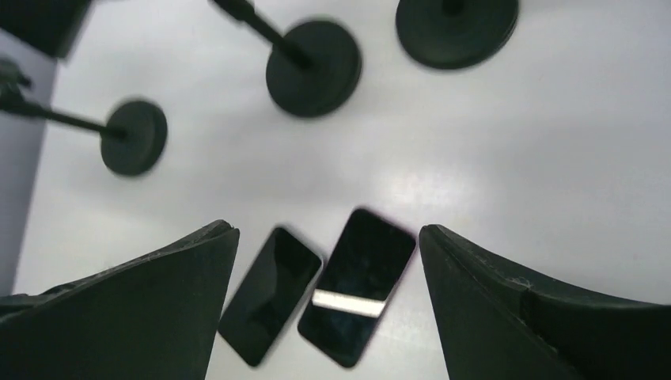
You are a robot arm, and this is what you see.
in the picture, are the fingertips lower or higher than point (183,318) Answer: higher
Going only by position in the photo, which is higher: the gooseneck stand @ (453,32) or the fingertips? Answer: the gooseneck stand @ (453,32)
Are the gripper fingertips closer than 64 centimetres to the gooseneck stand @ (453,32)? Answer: yes
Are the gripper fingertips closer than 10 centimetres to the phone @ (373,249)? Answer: no
